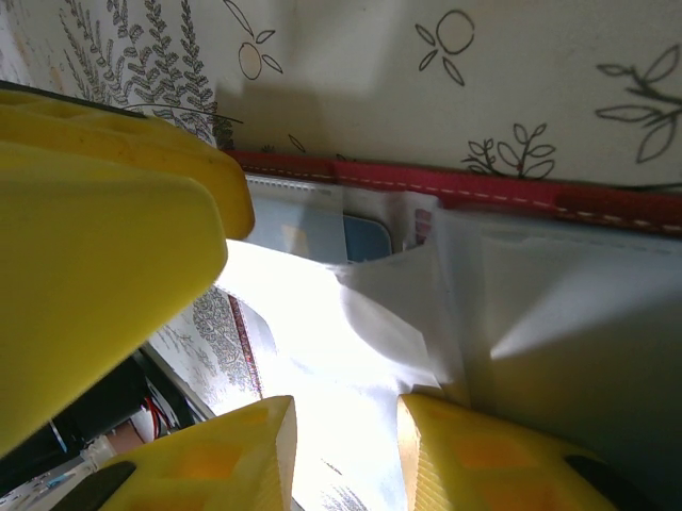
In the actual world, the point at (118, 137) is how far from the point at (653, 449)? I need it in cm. That's roughly 10cm.
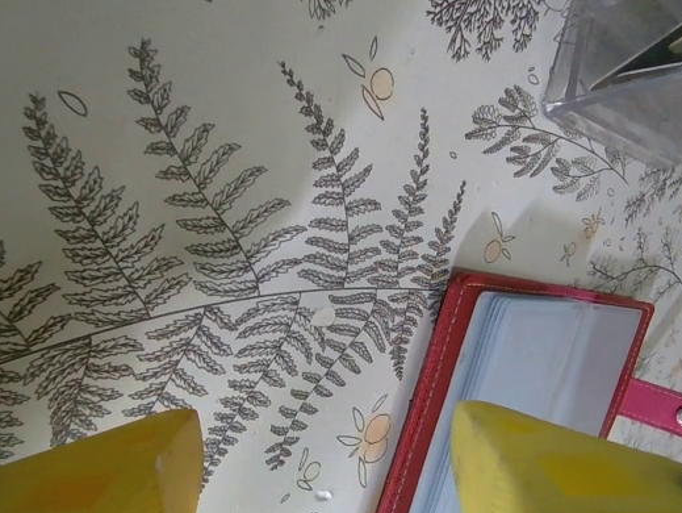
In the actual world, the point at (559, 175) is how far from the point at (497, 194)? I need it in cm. That's roughly 3cm.
